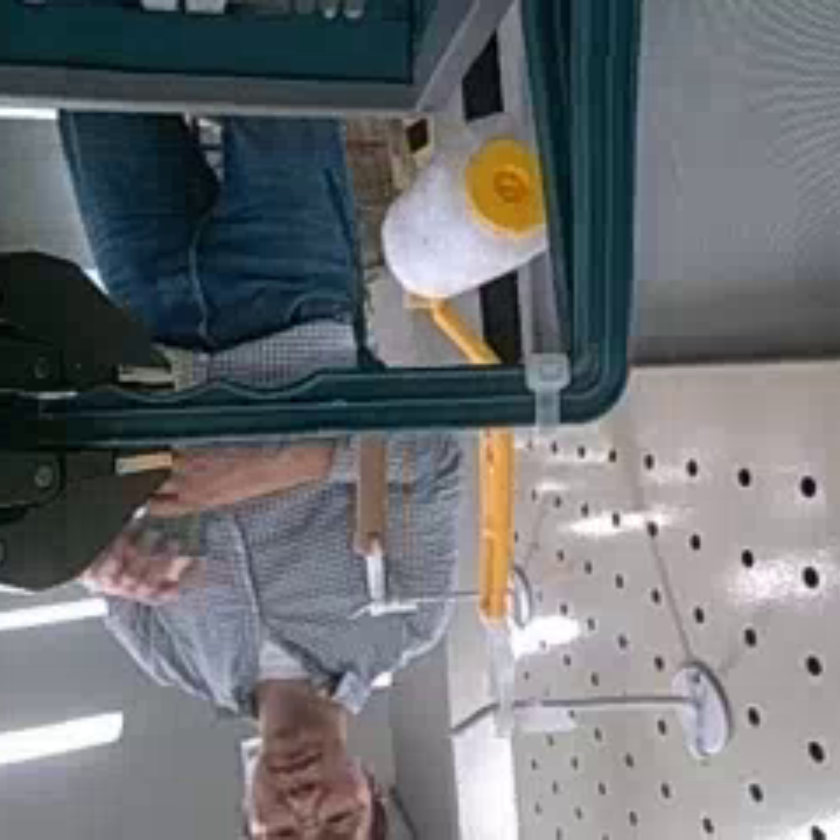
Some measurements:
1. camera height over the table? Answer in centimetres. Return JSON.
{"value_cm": 20.9}
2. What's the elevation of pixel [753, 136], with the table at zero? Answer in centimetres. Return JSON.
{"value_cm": 0.0}
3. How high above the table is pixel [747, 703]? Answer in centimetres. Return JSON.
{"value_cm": 2.9}
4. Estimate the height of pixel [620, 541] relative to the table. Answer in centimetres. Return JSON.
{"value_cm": 3.0}
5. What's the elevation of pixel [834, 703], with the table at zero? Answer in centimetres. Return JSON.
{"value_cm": 2.9}
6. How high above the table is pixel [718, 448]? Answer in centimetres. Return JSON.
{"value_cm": 2.9}
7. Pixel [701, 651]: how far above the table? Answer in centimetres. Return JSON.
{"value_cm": 2.9}
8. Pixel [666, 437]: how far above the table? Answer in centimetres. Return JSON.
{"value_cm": 2.9}
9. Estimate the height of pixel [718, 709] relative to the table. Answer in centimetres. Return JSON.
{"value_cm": 3.1}
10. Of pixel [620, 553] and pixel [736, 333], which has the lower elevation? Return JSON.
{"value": "pixel [736, 333]"}
